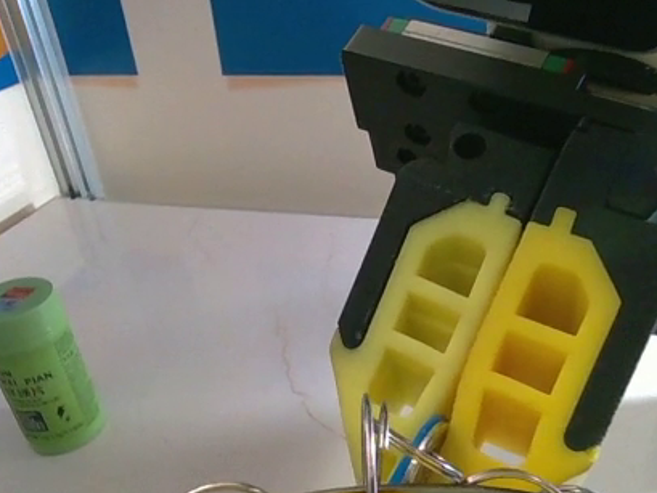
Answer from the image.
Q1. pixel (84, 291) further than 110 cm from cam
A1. no

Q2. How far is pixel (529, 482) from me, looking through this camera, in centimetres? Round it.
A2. 10 cm

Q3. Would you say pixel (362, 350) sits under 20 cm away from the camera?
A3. yes

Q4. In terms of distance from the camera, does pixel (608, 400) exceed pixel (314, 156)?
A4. no

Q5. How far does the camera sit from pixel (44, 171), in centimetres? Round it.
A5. 83 cm

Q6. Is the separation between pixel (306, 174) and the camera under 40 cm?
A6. no

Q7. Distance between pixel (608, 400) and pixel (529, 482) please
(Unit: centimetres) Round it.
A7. 2 cm

